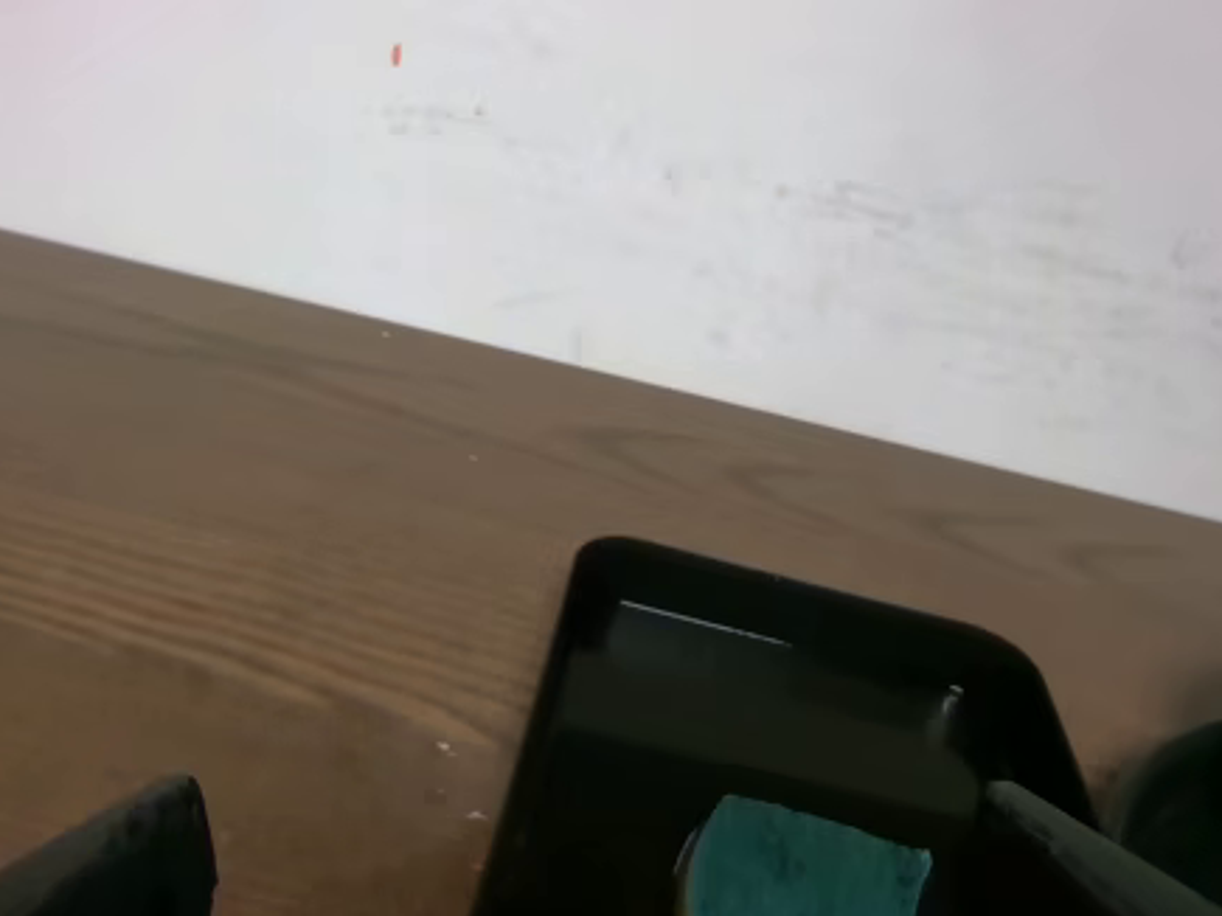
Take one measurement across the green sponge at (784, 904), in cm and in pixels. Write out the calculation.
Real size ≈ 6.9 cm
Edge pixels: (681, 904), (917, 904)
Apparent size = 917 - 681 = 236 px
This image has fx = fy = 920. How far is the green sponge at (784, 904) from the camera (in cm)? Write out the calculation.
Depth = focal length · real size / apparent size = 920 · 6.9 / 236 = 26.9 cm
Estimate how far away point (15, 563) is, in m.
0.35
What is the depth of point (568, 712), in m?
0.34
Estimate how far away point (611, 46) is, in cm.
49.5
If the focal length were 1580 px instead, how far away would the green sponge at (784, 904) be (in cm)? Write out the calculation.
Depth = focal length · real size / apparent size = 1580 · 6.9 / 236 = 46.2 cm
